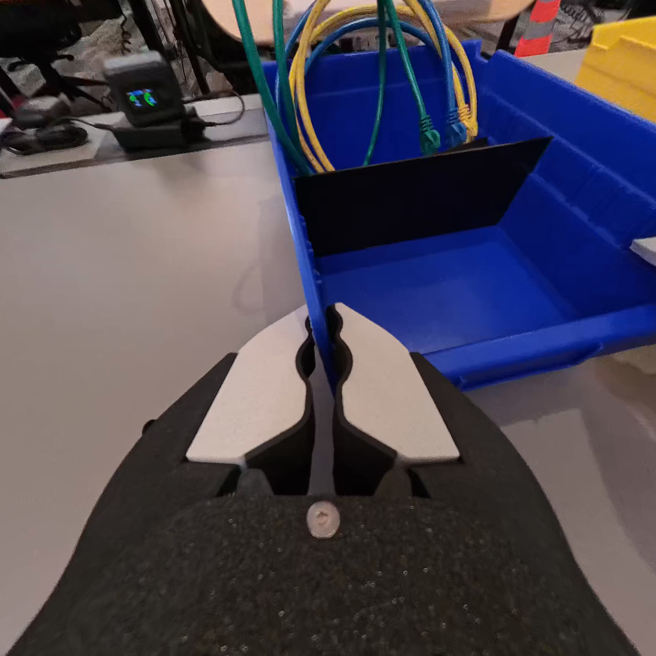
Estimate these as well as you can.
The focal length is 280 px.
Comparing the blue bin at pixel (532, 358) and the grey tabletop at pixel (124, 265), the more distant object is the grey tabletop.
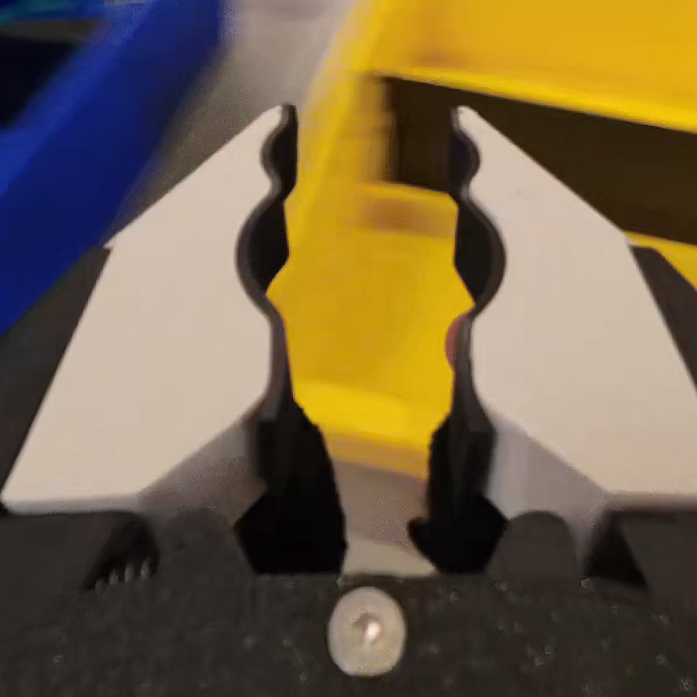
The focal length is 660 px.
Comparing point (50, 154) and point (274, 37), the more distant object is point (274, 37).
